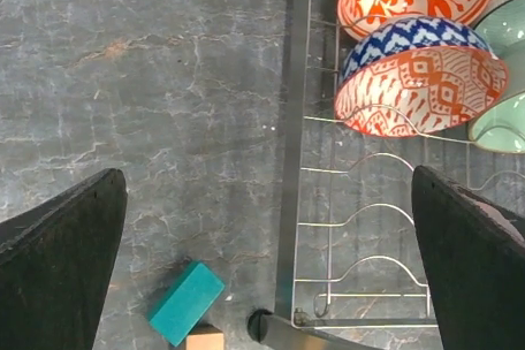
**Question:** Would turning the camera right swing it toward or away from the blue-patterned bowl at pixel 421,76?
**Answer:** Toward

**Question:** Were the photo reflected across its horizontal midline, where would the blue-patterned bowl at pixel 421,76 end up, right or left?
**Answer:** Right

